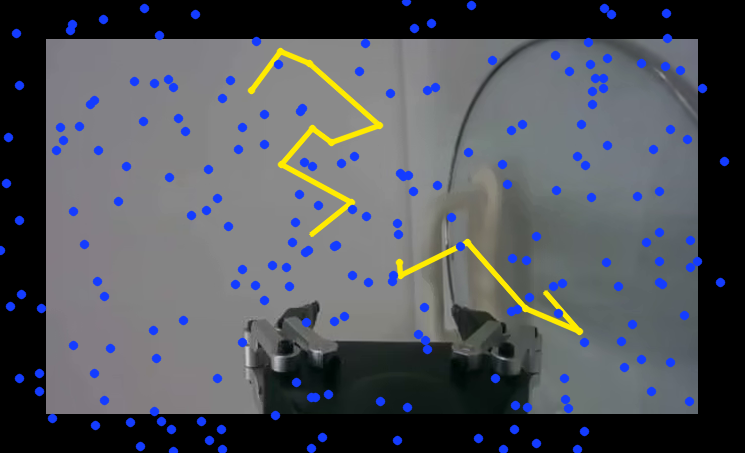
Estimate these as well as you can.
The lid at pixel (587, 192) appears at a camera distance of 17 centimetres.
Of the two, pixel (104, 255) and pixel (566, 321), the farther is pixel (104, 255).
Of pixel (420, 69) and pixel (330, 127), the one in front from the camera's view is pixel (420, 69).
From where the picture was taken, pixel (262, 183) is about 54 centimetres away.
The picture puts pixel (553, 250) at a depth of 20 centimetres.
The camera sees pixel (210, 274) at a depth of 55 centimetres.
